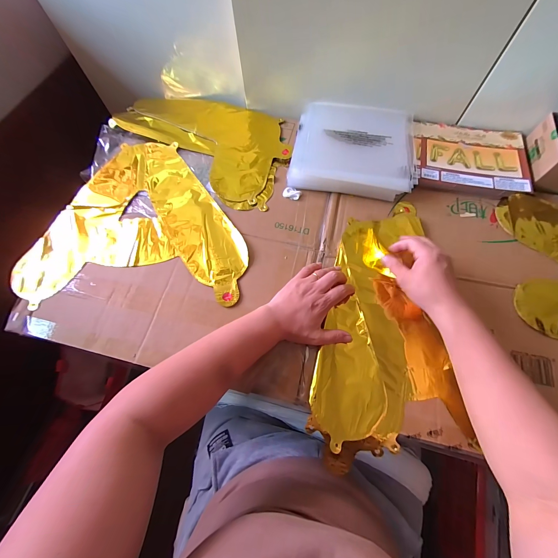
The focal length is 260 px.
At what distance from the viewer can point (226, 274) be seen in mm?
442

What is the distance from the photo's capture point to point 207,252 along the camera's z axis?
46.1cm

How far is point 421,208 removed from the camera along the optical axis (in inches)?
19.25

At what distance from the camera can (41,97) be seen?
72.7cm

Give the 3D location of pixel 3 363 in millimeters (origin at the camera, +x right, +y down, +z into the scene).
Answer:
(-535, 164, 506)

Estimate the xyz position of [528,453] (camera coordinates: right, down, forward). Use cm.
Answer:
(23.5, 16.4, 24.5)

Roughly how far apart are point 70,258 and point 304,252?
1.391 ft

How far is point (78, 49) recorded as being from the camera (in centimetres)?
70.2

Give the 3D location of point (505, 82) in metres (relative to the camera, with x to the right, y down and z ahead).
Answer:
(0.456, -0.396, 0.525)

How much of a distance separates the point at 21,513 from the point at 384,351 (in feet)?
1.316

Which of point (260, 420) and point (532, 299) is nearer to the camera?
point (532, 299)

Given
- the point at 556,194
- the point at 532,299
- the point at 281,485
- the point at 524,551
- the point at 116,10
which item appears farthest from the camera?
the point at 116,10

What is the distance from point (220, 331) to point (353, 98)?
0.613 m

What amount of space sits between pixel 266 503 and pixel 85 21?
1111 mm

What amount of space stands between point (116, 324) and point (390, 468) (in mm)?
573

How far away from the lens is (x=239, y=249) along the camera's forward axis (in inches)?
17.64

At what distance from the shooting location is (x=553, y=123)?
1.555 feet

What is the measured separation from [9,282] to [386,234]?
0.662 meters

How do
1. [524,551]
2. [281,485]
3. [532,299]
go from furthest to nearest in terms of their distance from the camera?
[532,299] → [281,485] → [524,551]

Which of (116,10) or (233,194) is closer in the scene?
(233,194)

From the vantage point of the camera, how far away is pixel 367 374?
0.376m

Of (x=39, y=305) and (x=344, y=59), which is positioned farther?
(x=344, y=59)

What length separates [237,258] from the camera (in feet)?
1.477
